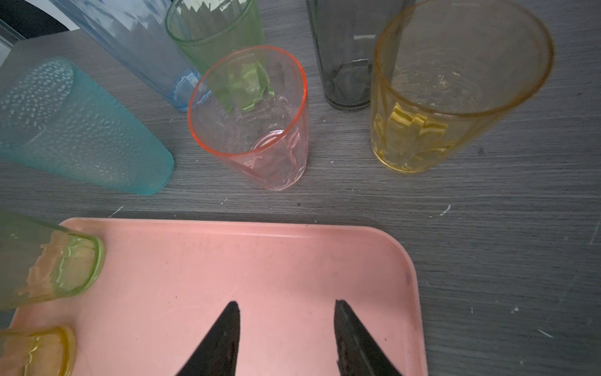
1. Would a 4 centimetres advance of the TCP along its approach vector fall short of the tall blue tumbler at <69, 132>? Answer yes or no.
Yes
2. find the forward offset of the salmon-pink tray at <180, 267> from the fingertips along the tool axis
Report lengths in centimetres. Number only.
9
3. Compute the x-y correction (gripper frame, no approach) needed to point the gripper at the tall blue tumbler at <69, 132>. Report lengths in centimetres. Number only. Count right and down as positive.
-15, -6
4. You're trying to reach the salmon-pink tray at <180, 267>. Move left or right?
left
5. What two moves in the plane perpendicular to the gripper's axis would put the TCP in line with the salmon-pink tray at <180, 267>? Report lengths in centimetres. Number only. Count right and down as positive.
-10, 7
